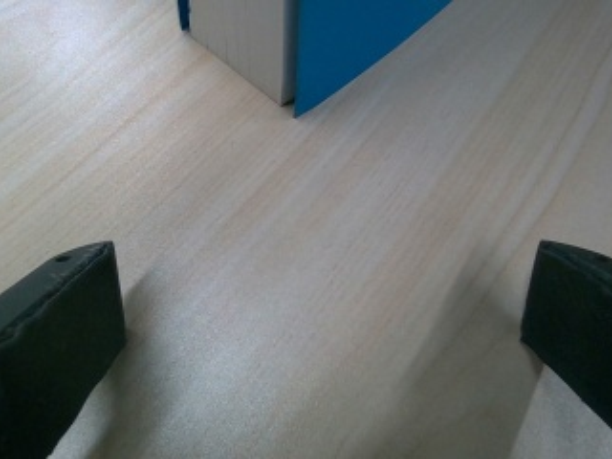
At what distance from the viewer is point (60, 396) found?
65mm

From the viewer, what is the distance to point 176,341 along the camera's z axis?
0.098 meters

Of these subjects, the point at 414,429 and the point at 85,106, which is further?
the point at 85,106

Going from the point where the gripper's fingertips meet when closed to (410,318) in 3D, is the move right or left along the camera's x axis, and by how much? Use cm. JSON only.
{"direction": "right", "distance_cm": 2.3}

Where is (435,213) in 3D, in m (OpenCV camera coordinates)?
(0.036, -0.004, 0.117)

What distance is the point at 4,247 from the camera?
0.107 metres

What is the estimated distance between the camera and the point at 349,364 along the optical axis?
9.8 centimetres

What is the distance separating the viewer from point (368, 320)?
0.103m

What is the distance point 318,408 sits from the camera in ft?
0.306

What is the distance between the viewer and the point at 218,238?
11.1 cm

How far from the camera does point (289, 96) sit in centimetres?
13.3

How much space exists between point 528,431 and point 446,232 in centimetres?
5.0

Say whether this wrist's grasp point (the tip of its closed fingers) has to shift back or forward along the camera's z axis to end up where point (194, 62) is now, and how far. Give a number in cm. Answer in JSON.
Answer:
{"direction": "forward", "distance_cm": 2.6}

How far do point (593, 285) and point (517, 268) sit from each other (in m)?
0.043

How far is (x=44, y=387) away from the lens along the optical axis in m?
0.061

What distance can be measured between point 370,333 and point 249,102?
81 millimetres

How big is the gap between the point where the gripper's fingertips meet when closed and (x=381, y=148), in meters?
0.040

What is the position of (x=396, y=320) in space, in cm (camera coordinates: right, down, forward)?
(2.2, 2.2, 10.3)

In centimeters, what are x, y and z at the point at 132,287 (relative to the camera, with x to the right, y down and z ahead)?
(-4.4, 1.5, 10.4)

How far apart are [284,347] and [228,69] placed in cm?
9.4

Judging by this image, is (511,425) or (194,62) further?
(194,62)

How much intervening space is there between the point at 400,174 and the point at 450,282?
0.034 m

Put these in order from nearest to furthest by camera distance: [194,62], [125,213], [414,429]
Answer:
[414,429]
[125,213]
[194,62]

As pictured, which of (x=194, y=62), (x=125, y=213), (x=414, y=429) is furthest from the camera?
(x=194, y=62)

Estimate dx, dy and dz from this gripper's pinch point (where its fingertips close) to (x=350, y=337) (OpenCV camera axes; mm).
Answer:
(8, 18, -13)

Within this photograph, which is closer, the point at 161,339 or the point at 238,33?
the point at 161,339

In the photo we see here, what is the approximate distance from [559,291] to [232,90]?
107 millimetres
